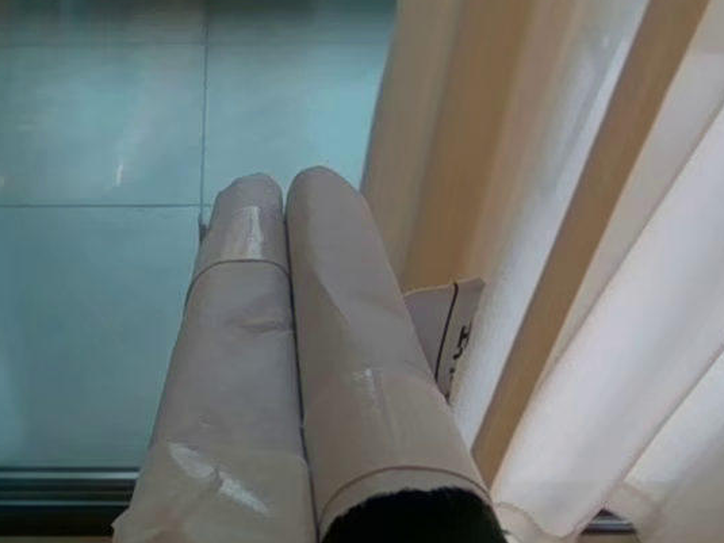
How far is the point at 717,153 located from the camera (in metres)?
0.77

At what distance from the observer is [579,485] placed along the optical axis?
1.18 m

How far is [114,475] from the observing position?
1.17 metres

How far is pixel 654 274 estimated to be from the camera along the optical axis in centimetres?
88.7

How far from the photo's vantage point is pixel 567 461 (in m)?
1.13
